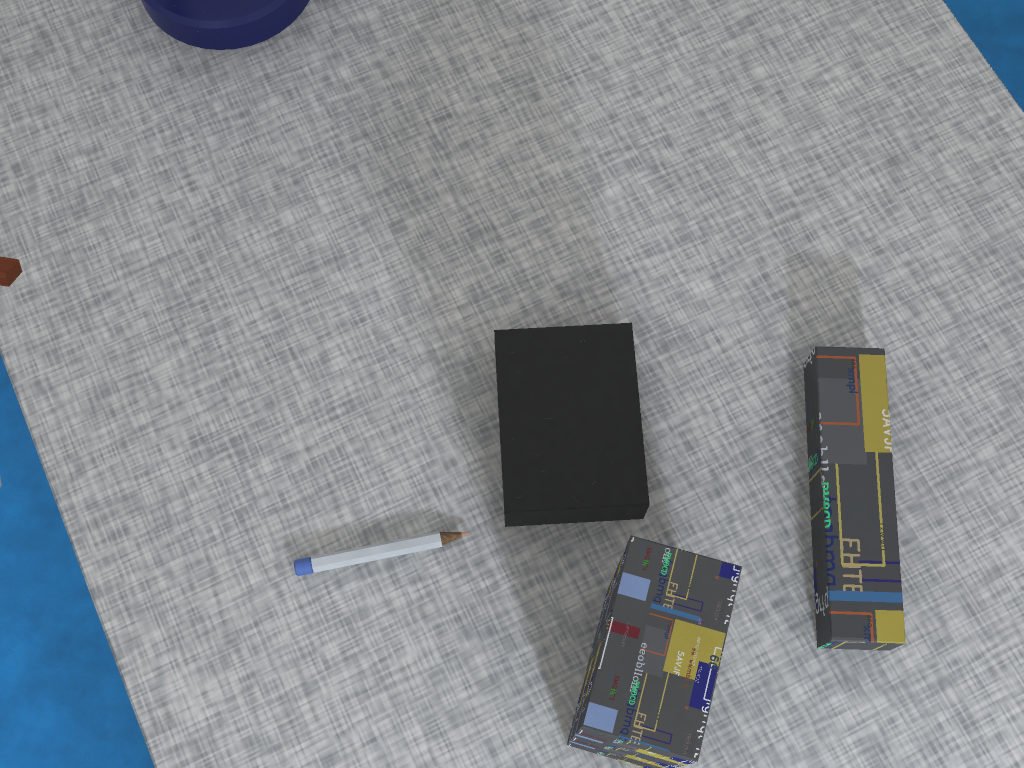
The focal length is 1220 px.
**Question:** Judge whether point x=631, y=354 lies more than 40 cm away from the camera.
A) No B) Yes
**Answer:** B

**Question:** Kindly provide the distance between the box at x=655, y=656 and the pencil at x=374, y=552.
A) 14.5 cm B) 71.4 cm C) 42.0 cm D) 24.7 cm
**Answer:** D

**Question:** The box at x=655, y=656 or the pencil at x=374, y=552: which one is nearer the camera?
A) the pencil B) the box
**Answer:** B

**Question:** Point x=1017, y=92 vs point x=159, y=283, which is nearer the lens?
A) point x=1017, y=92 B) point x=159, y=283
**Answer:** B

**Question:** Compute the norm of the vector from point x=398, y=726 to point x=159, y=283.
A) 16.2 cm B) 35.7 cm
**Answer:** B

**Question:** quick q: point x=934, y=258 under 60 cm from the cam?
A) No B) Yes
**Answer:** A

**Question:** In this photo, does point x=398, y=726 lie less than 30 cm from the point the shot was taken from?
A) No B) Yes
**Answer:** A

**Question:** How far away from the viewer does point x=885, y=521 sit?
A) 218.9 cm B) 130.7 cm C) 366.5 cm D) 78.1 cm
**Answer:** D

